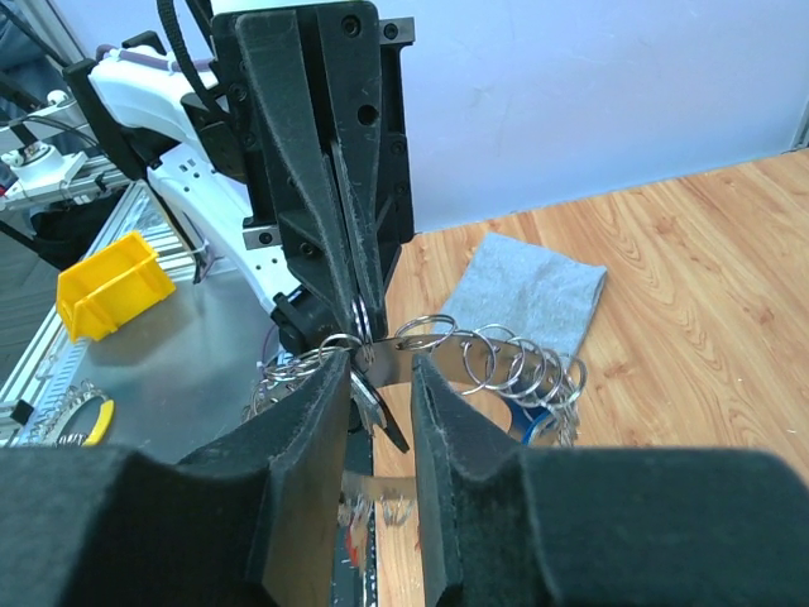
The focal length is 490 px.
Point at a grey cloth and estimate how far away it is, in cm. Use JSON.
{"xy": [526, 287], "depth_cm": 62.7}
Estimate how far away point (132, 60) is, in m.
0.425
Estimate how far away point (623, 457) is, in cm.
3.3
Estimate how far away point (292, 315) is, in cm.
51.6
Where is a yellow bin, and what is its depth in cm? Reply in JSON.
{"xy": [119, 281], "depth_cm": 75.4}
